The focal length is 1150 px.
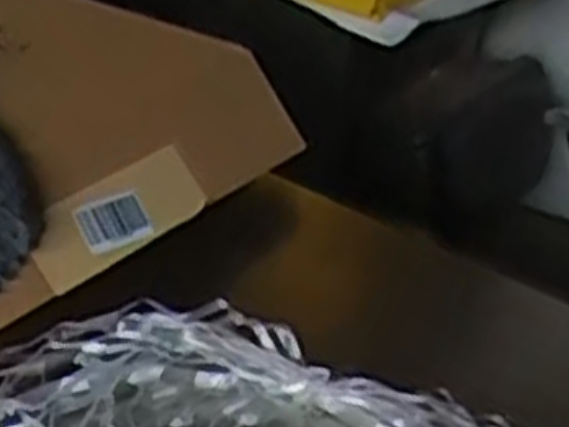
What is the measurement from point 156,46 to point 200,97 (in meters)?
0.049

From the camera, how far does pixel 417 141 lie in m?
1.170

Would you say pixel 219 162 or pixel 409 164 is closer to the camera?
pixel 219 162

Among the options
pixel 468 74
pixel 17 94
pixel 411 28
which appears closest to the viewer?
pixel 17 94

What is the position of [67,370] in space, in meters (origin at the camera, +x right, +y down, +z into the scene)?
(-0.121, 0.088, 0.639)

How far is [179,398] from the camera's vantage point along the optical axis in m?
0.637

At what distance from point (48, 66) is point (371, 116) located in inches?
16.52

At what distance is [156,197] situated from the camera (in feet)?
2.353

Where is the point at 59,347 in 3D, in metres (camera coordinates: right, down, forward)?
(-0.126, 0.075, 0.638)

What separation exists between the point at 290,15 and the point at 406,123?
0.552 feet

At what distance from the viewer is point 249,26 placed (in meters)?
1.112

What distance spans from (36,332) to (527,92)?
0.828 m

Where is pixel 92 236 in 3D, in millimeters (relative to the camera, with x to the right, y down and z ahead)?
(-115, 14, 681)

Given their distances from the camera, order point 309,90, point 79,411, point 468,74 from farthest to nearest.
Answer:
point 468,74 → point 309,90 → point 79,411

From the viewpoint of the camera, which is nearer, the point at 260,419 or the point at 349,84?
the point at 260,419

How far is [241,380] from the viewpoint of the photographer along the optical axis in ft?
2.115

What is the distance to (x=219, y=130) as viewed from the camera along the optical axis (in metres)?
0.834

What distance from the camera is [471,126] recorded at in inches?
54.23

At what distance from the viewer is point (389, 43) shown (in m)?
1.049

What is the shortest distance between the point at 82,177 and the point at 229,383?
0.927 feet

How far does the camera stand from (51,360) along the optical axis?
2.086 ft

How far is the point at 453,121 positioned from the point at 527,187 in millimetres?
179

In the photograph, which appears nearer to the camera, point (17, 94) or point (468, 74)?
point (17, 94)
